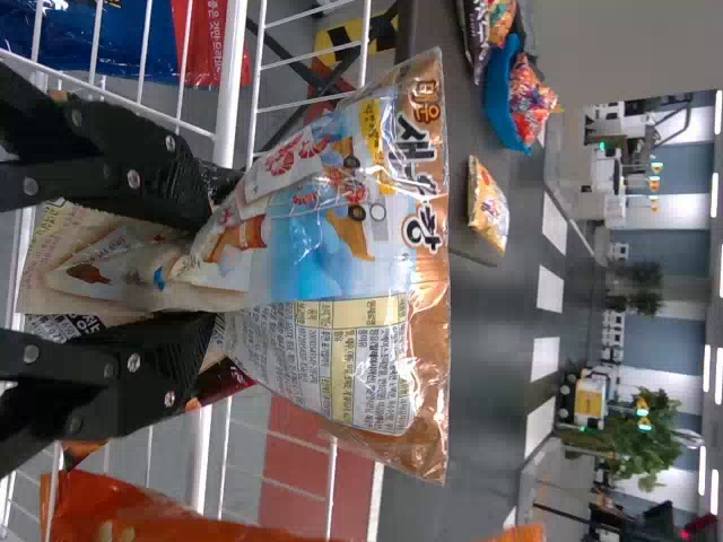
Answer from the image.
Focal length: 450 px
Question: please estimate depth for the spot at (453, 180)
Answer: about 107.0 cm

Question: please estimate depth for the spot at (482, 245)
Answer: about 127.7 cm

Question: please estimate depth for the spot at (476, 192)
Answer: about 108.6 cm

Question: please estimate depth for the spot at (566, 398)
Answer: about 707.4 cm

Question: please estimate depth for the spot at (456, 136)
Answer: about 107.3 cm

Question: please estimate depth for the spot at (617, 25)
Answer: about 136.3 cm

